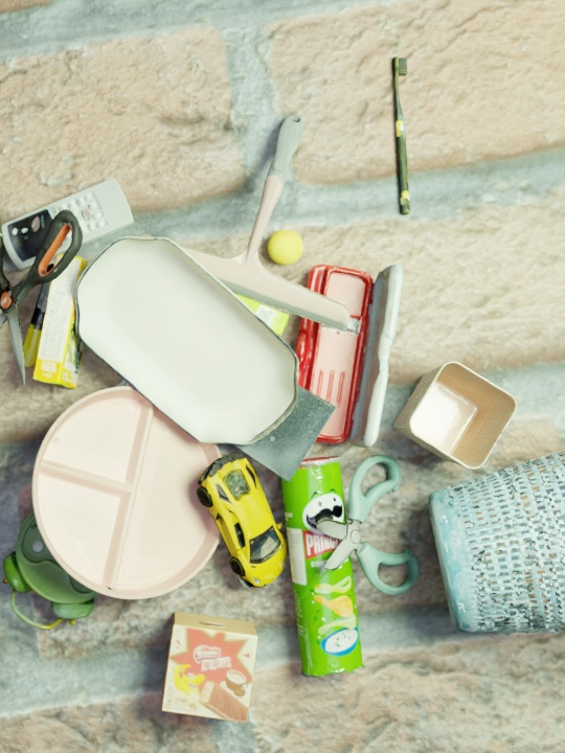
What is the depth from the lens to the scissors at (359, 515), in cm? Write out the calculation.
Edges: (382, 455), (382, 593)
Actual size across the view ≈ 15.2 cm
Size in the image = 593 - 455 = 138 px
Focal length ≈ 960 px
Depth = focal length × actual size / size in the image = 960 × 15.2 / 138 = 105.7 cm
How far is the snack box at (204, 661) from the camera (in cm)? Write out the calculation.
Edges: (217, 617), (204, 717)
Actual size across the view ≈ 11.1 cm
Size in the image = √((217 - 204)² + (717 - 617)²) = 101 px
Depth = focal length × actual size / size in the image = 960 × 11.1 / 101 = 105.5 cm
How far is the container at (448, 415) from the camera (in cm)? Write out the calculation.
Edges: (414, 389), (498, 438)
Actual size across the view ≈ 10.7 cm
Size in the image = √((498 - 414)² + (438 - 389)²) = 97 px
Depth = focal length × actual size / size in the image = 960 × 10.7 / 97 = 105.9 cm
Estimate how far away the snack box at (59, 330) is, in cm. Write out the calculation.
Edges: (77, 256), (66, 387)
Actual size across the view ≈ 14.6 cm
Size in the image = √((77 - 66)² + (387 - 256)²) = 131 px
Depth = focal length × actual size / size in the image = 960 × 14.6 / 131 = 107.0 cm
